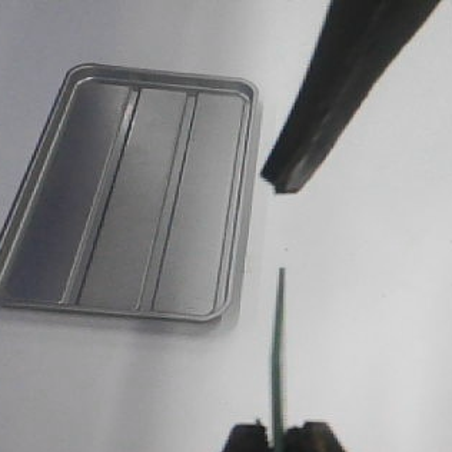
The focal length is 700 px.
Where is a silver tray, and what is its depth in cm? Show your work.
Location: (130, 210)
Edges: (23, 182), (249, 205)
Span in pixels = sqrt((249 - 23)^2 + (205 - 182)^2) = 227 px
Real span: about 15.0 cm
Distance from the camera = focal length * real span / span in pixels = 700 * 15.0 / 227 = 46.3 cm
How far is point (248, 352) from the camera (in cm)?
40.6
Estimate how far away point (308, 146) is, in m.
0.147
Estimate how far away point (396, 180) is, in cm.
50.1
